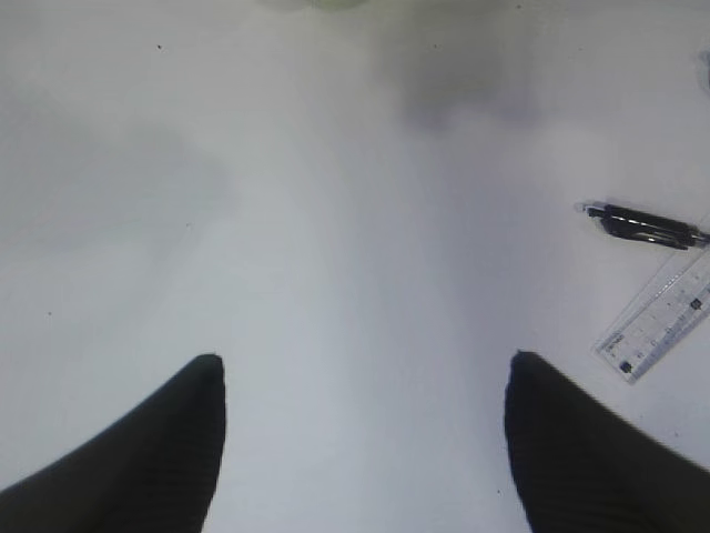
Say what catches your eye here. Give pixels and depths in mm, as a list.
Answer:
- ruler (665, 322): 303 mm
- pen (643, 225): 295 mm

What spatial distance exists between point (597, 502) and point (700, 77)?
29.3 centimetres

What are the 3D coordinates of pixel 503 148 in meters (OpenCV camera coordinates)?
(0.080, -0.055, 0.298)

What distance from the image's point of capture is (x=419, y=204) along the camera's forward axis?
30.0cm

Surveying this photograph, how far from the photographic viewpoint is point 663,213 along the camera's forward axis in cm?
30.0

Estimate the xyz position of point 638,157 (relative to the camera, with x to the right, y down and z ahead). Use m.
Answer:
(0.153, -0.050, 0.298)

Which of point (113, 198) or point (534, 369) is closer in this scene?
point (534, 369)

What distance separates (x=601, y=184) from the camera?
0.30 m

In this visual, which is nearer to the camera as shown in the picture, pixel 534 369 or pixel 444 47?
pixel 534 369

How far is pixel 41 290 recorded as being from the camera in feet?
1.00

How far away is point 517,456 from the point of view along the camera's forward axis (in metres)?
0.11

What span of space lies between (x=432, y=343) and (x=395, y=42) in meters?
0.17

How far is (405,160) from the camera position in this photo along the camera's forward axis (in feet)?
0.98

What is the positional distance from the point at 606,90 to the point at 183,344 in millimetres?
269

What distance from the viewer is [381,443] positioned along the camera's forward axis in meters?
0.31

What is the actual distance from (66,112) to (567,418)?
0.30 metres

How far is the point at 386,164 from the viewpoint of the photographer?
29.9 centimetres
